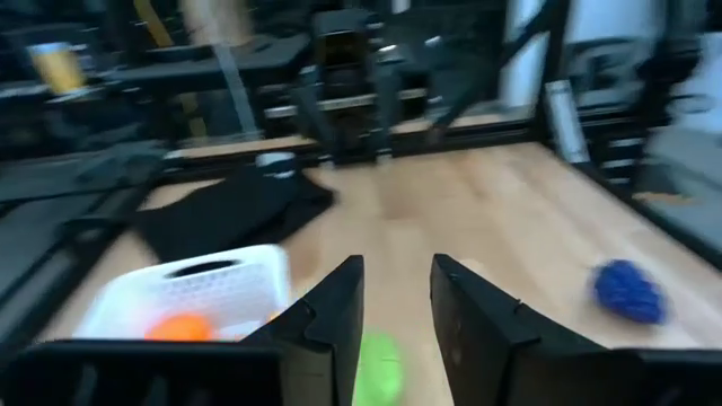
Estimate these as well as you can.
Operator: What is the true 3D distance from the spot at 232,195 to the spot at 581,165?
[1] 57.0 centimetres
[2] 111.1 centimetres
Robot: 1
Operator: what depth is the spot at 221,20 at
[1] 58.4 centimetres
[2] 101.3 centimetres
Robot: 2
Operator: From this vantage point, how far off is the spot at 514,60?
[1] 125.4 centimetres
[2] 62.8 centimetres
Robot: 2
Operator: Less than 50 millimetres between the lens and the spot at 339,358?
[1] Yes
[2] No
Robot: 2
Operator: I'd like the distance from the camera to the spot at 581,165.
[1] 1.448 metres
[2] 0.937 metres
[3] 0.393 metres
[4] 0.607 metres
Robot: 4
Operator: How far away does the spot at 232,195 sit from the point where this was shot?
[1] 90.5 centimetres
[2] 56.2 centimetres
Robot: 2
